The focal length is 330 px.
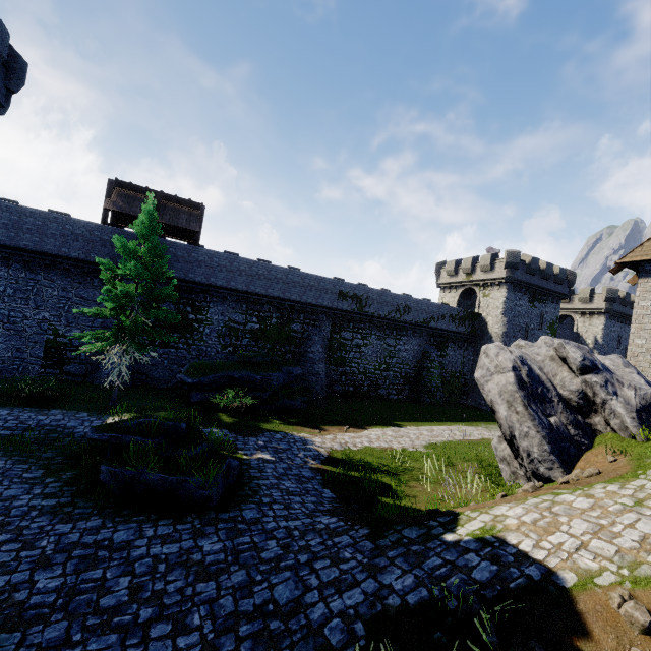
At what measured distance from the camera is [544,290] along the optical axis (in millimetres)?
36688

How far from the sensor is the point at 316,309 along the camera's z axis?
2838 cm

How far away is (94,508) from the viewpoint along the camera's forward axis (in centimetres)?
816

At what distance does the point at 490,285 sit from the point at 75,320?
38.2m

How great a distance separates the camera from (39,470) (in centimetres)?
987

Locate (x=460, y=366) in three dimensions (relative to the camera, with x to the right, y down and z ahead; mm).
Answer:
(15126, 4623, 36531)

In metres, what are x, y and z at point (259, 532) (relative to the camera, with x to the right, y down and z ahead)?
(-1.53, 4.83, 7.60)

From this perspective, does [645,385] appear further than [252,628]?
Yes

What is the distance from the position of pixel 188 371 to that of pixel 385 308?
18.5m

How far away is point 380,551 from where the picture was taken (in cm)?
654

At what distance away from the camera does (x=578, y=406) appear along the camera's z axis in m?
10.2

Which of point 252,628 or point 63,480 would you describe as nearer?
point 252,628

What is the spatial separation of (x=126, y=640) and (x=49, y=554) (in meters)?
2.78

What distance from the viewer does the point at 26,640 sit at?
4848mm

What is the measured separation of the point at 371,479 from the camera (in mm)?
11461

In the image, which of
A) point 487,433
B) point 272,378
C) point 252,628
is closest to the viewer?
point 252,628

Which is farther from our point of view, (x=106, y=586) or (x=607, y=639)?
(x=106, y=586)

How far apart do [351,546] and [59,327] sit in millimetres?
23332

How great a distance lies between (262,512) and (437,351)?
30.0 metres

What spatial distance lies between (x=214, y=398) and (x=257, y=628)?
15.0 m

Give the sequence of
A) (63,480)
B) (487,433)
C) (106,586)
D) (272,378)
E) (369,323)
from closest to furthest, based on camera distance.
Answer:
(106,586)
(63,480)
(272,378)
(487,433)
(369,323)

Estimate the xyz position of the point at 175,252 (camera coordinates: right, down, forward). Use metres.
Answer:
(-10.78, -5.23, 23.39)

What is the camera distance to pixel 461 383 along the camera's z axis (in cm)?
3672
